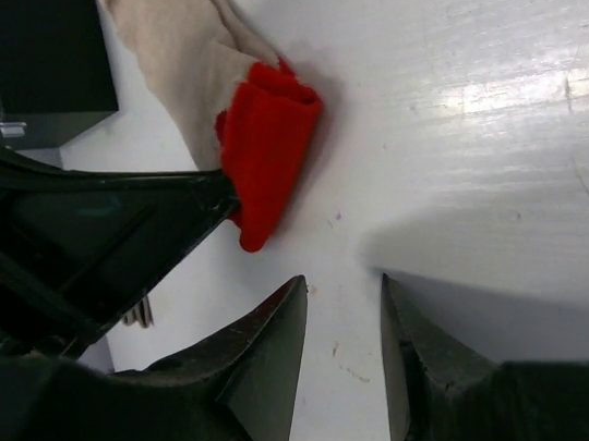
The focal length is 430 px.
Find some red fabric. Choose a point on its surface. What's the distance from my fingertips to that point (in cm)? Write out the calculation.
Where the fingertips would meet: at (342, 288), depth ~ 14.9 cm
Red fabric: at (265, 129), depth ~ 15.1 cm
Ahead = object depth - fingertip depth = 15.1 - 14.9 = 0.2 cm
Right of the fingertips ~ -2.7 cm
Down from the fingertips ~ -5.6 cm
Total distance = sqrt(ahead**2 + right**2 + down**2) = sqrt(0.2**2 + (-2.7)**2 + (-5.6)**2) = 6.2 cm
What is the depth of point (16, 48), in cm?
30.3
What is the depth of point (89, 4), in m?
0.330
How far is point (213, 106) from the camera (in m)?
0.199
